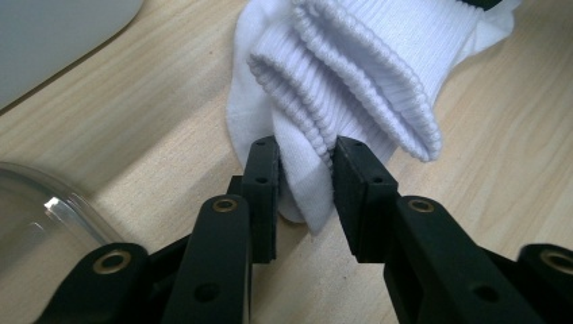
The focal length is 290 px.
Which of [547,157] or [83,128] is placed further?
[547,157]

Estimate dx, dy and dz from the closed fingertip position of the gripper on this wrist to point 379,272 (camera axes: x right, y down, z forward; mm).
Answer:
(26, 40, 1)

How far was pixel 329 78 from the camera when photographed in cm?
9.3

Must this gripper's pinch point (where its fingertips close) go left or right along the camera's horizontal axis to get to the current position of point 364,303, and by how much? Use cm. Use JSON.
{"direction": "right", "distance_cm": 1.9}

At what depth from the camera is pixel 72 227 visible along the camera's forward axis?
0.310ft

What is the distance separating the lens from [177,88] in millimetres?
115

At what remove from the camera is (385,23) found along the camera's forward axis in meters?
0.099

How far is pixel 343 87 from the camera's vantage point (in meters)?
0.095

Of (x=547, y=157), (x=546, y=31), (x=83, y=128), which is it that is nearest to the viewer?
(x=83, y=128)

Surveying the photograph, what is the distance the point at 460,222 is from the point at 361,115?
6.9cm

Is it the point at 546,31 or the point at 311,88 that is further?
the point at 546,31

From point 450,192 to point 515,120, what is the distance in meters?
0.058

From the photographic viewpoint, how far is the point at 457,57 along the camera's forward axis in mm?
133

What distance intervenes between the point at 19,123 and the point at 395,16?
13.5cm

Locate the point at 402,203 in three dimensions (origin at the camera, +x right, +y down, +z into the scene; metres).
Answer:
(0.028, 0.010, 0.072)

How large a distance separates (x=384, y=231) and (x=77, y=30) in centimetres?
11.6

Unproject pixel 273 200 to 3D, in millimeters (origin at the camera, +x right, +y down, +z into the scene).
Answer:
(-3, 10, 77)

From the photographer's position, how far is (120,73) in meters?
0.112

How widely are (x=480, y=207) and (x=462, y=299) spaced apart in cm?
10.0

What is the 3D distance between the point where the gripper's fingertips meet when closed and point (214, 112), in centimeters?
4.4

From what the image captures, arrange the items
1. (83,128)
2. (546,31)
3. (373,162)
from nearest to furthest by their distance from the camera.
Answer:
(373,162) → (83,128) → (546,31)

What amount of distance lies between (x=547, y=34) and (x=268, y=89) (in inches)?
7.14

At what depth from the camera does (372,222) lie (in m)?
0.076

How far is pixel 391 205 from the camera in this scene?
0.244ft

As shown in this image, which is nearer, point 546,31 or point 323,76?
point 323,76

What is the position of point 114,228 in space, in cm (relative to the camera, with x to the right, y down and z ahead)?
(-5.8, 2.2, 9.8)

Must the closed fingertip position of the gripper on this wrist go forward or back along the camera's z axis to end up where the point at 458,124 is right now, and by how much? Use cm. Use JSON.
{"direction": "forward", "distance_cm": 2.7}
